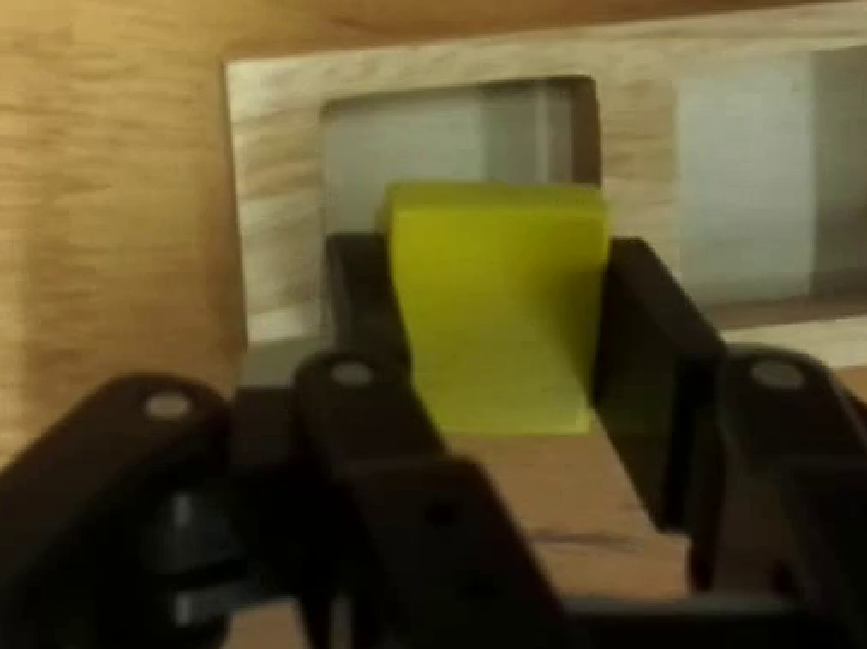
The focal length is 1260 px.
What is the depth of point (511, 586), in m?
0.089
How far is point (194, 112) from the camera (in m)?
0.177
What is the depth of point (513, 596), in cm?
8.8
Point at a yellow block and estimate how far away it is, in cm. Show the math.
Position in the image: (501, 249)
Edges: (490, 434), (497, 185)
Apparent size = √((497 - 490)² + (434 - 185)²) = 249 px
True size ≈ 3.3 cm
Depth = focal length × true size / apparent size = 1260 × 3.3 / 249 = 16.7 cm
